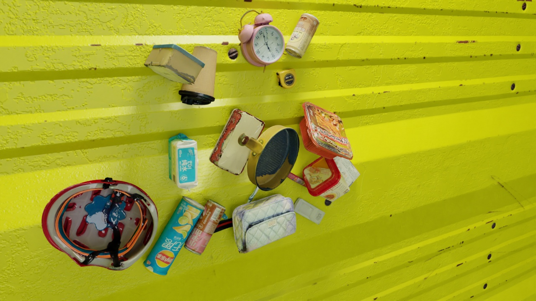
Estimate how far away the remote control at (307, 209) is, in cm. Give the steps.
Opposite edges: (294, 203), (322, 218)
True size across the line of sight ~ 10.6 cm
Size in the image = sqrt((322 - 294)**2 + (218 - 203)**2) = 32 px
Focal length ~ 380 px
Depth = focal length * true size / size in the image = 380 * 10.6 / 32 = 125.9 cm
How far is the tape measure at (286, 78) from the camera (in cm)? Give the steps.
Opposite edges: (276, 74), (295, 74)
True size across the line of sight ~ 5.7 cm
Size in the image = 295 - 276 = 19 px
Depth = focal length * true size / size in the image = 380 * 5.7 / 19 = 114.0 cm
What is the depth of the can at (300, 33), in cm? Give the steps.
Opposite edges: (312, 15), (291, 56)
True size across the line of sight ~ 13.2 cm
Size in the image = sqrt((312 - 291)**2 + (56 - 15)**2) = 46 px
Depth = focal length * true size / size in the image = 380 * 13.2 / 46 = 109.0 cm
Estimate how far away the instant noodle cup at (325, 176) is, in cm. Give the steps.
Opposite edges: (313, 161), (334, 200)
True size across the line of sight ~ 14.1 cm
Size in the image = sqrt((334 - 313)**2 + (200 - 161)**2) = 44 px
Depth = focal length * true size / size in the image = 380 * 14.1 / 44 = 121.8 cm
